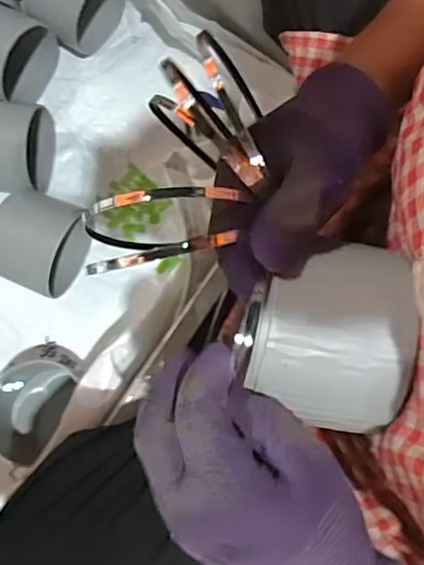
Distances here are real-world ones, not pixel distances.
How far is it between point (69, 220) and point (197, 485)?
44.4 cm

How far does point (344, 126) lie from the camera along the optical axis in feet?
0.913

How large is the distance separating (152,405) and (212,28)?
0.531 metres

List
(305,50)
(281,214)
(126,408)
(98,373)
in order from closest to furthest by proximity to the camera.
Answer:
(281,214) → (305,50) → (126,408) → (98,373)

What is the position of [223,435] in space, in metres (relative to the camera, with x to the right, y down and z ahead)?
(0.005, 0.062, 0.230)

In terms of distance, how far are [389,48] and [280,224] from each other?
0.115 metres

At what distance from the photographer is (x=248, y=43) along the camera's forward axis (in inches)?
25.76

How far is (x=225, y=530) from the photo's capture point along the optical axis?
0.221 metres

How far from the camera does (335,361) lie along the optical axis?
0.884 ft

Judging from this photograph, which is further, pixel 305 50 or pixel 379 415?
pixel 305 50

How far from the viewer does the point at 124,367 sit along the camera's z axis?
0.569 meters

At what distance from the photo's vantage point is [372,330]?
10.70 inches

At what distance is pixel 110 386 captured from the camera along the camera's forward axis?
559mm

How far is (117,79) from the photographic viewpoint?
2.351ft

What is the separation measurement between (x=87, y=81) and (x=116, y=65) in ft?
0.144

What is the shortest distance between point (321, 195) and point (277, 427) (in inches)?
4.36

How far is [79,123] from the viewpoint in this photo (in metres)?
0.715

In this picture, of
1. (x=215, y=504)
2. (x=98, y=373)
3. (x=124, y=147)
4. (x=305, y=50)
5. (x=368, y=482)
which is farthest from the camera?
(x=124, y=147)

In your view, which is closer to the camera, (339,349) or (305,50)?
(339,349)

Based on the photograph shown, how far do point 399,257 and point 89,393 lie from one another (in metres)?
0.357

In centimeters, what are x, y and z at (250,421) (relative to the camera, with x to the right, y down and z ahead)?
(1.8, 6.3, 25.7)

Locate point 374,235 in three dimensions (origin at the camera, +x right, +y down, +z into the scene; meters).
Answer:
(0.111, -0.032, 0.377)

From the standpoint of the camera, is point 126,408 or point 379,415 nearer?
point 379,415
